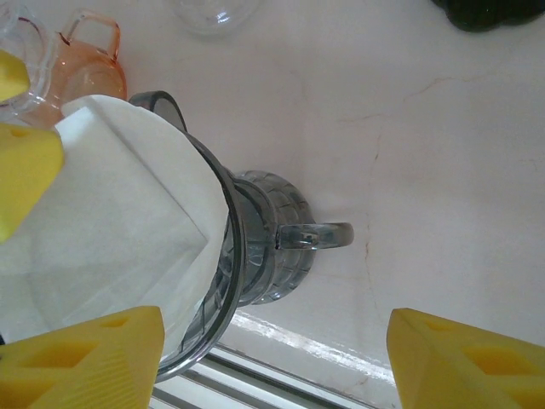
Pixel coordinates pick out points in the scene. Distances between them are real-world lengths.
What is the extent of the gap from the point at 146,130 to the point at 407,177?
0.213 metres

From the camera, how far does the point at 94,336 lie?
72 mm

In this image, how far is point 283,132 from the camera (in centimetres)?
29.7

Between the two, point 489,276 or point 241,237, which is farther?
point 489,276

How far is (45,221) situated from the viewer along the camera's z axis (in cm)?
12.5

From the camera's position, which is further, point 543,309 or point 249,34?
point 249,34

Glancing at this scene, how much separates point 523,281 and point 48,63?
0.397 m

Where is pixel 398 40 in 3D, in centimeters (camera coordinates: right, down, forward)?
(10.6, -13.6, 27.5)

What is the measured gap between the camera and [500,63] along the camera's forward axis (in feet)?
0.834

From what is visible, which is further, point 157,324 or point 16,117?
point 16,117

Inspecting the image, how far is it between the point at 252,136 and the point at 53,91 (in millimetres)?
169

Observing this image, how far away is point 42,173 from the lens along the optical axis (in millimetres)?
119

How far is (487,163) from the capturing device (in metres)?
0.252

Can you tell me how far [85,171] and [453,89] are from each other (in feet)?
0.871

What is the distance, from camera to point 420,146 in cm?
26.6

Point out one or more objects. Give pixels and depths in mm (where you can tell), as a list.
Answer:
- orange transparent cup (85,60)
- filter (111,222): 127 mm

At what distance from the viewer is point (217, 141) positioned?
31.4 centimetres

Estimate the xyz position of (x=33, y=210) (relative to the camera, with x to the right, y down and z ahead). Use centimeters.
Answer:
(-8.9, 0.2, 12.5)
